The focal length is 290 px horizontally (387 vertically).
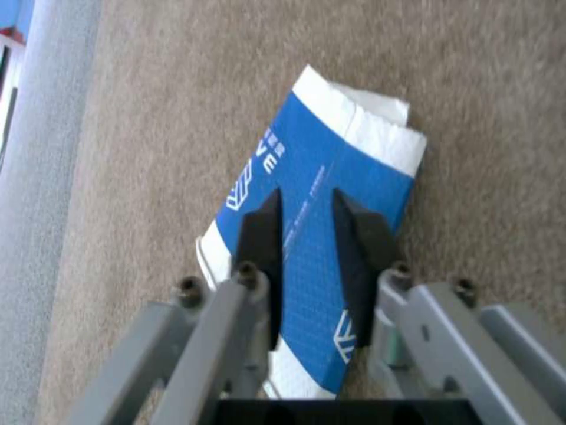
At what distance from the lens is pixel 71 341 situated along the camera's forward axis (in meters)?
0.413

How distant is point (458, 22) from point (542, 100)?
44 mm

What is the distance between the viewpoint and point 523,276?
0.322ft

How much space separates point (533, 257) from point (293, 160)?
0.355 ft

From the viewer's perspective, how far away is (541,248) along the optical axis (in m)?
0.096

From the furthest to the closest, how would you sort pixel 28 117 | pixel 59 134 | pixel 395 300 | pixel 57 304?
pixel 28 117 > pixel 59 134 > pixel 57 304 > pixel 395 300

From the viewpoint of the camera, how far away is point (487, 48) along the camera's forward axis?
0.382ft

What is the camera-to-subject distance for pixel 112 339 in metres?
0.323

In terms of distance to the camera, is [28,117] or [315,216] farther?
[28,117]

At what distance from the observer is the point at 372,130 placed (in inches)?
5.24

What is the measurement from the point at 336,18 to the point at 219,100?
0.405 ft

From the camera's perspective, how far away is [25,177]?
977 mm

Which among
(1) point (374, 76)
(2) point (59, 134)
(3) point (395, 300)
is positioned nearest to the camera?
(3) point (395, 300)

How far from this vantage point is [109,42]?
20.86 inches

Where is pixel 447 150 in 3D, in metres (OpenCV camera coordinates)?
(0.071, -0.020, 0.122)

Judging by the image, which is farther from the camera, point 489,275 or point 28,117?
point 28,117

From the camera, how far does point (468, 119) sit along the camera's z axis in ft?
0.385

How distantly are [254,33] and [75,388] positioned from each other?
409 millimetres

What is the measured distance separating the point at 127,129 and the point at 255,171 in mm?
318

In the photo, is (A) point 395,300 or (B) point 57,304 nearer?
(A) point 395,300

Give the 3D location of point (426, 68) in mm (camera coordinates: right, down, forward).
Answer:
(68, -51, 133)

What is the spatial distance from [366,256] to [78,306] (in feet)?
1.567

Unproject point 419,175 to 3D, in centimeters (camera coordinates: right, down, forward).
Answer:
(6.3, -1.3, 13.0)
